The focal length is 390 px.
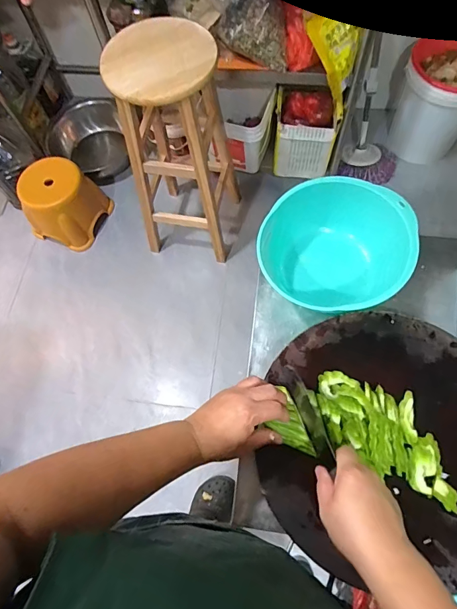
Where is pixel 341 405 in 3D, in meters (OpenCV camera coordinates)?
(0.145, 0.130, 0.502)

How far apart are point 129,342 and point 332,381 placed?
96.3 centimetres

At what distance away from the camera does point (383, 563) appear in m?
0.34

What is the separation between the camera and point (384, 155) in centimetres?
154.0

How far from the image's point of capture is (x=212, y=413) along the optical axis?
0.45 metres

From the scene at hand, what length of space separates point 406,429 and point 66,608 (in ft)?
1.44

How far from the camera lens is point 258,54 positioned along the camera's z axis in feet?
3.58

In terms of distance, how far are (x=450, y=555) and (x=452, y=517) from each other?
4.1 cm

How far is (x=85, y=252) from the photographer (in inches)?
59.12

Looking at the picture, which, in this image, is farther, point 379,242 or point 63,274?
point 63,274

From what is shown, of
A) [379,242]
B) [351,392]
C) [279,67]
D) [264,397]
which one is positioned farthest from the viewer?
[279,67]

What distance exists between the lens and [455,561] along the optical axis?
0.46 m

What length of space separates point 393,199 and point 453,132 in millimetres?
1138

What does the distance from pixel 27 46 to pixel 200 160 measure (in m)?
1.01

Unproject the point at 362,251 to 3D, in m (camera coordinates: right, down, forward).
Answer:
(0.213, -0.084, 0.620)

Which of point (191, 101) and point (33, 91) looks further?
point (33, 91)

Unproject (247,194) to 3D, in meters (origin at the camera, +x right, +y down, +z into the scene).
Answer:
(0.077, -0.448, 1.590)

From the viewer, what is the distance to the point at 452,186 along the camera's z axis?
1545 millimetres

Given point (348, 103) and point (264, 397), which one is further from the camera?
point (348, 103)

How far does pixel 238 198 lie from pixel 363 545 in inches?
52.22

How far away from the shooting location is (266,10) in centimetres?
103.4

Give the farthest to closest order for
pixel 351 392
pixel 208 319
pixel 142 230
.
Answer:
1. pixel 142 230
2. pixel 208 319
3. pixel 351 392

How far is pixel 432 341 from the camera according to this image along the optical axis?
1.827ft
